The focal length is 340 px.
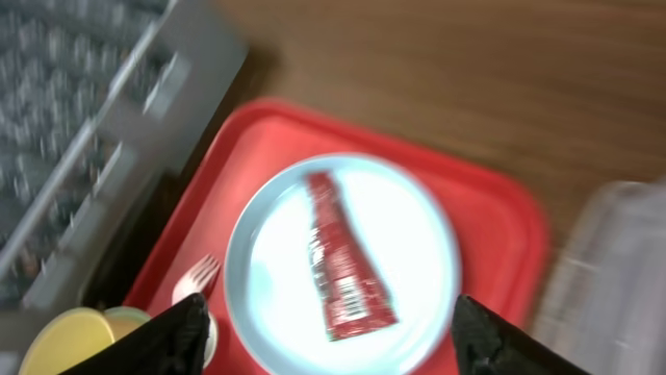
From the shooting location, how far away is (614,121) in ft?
0.874

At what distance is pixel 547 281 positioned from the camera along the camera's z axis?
0.240 m

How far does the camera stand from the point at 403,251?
266 millimetres

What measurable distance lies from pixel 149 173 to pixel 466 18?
33.8 cm

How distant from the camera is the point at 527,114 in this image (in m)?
0.284

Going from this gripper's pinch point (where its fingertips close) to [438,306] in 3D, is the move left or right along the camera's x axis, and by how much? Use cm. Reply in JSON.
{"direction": "right", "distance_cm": 7.7}

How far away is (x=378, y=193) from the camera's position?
0.281 m

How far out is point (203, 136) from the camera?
35.5 cm

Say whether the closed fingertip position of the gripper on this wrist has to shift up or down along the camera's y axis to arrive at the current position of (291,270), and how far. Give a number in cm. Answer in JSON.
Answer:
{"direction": "down", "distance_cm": 3.6}

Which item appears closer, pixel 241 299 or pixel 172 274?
pixel 241 299

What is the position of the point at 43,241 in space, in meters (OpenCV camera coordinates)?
(-0.223, 0.042, 0.260)

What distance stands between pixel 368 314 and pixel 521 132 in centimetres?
19.4

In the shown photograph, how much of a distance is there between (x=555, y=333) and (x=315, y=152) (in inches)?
9.10

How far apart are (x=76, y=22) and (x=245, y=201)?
0.303 m

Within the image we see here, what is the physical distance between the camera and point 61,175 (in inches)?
9.93

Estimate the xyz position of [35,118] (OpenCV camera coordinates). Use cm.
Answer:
(-35.0, -8.1, 39.8)

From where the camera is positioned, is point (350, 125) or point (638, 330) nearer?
point (638, 330)

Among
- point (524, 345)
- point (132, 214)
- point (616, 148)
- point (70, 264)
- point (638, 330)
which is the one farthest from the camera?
point (132, 214)

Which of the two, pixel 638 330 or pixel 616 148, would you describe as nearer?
pixel 638 330

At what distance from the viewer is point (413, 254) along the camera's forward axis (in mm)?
262

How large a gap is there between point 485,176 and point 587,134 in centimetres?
9.2

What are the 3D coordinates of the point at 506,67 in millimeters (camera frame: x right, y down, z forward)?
(158, -107, 301)

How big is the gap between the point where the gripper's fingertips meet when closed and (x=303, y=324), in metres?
0.192

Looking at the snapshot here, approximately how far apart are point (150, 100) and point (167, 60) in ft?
0.123

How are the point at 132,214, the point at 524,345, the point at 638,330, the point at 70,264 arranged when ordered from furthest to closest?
the point at 132,214, the point at 70,264, the point at 638,330, the point at 524,345

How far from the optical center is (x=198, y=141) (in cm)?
35.4

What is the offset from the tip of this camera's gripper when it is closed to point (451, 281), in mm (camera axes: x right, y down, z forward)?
(86, 32, 144)
